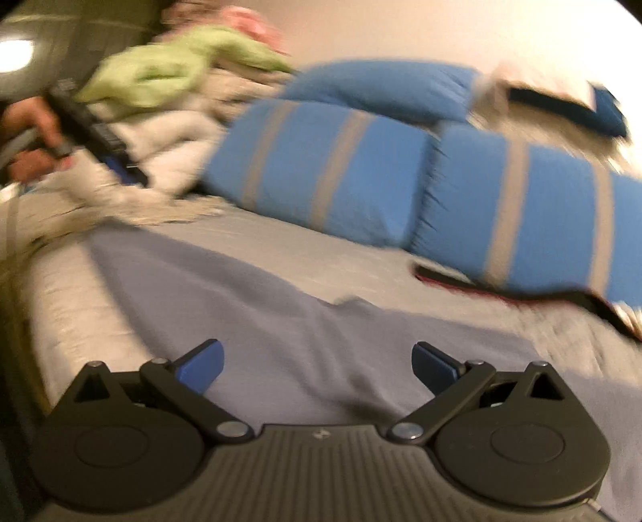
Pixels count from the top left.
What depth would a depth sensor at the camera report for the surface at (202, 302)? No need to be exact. It's roughly 25 cm from the lens.
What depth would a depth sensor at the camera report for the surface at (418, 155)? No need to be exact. It's roughly 61 cm from the lens.
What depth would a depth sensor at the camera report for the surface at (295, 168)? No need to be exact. It's roughly 68 cm from the lens.
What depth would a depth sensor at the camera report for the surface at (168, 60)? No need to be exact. It's roughly 53 cm from the lens.
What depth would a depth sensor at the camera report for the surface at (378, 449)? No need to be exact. It's roughly 5 cm from the lens.
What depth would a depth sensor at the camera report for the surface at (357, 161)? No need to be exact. It's roughly 63 cm from the lens.
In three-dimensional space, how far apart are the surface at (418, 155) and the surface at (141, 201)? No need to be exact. Looks like 67 cm.
